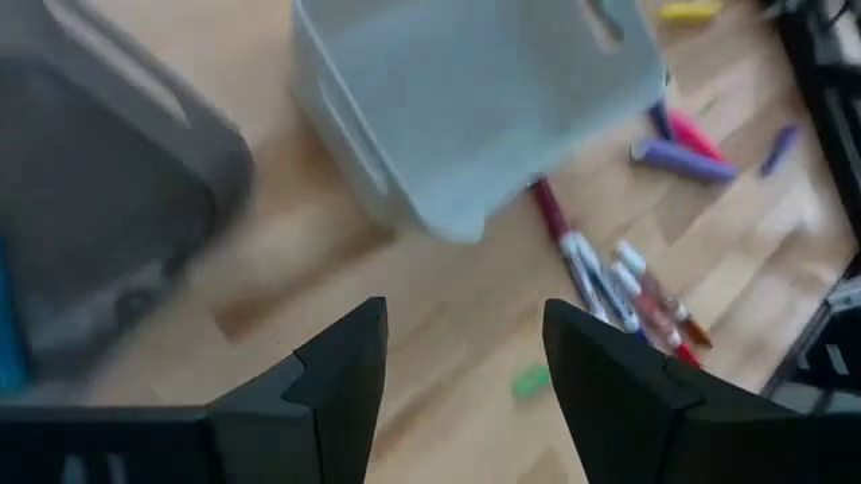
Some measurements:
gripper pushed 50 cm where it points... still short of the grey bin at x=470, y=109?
No.
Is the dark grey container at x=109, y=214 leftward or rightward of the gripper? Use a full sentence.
The lateral correction needed for the dark grey container at x=109, y=214 is to the left.
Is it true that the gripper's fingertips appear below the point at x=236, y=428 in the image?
No.
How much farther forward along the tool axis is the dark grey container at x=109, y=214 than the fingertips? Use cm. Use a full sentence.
The along-axis distance from the fingertips to the dark grey container at x=109, y=214 works out to 10.3 cm.
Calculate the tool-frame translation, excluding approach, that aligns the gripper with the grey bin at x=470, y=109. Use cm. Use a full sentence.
It's 1.4 cm to the right and 4.2 cm up in the gripper's frame.
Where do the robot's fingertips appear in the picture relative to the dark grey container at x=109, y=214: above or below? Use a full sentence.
In the picture, the robot's fingertips are below the dark grey container at x=109, y=214.
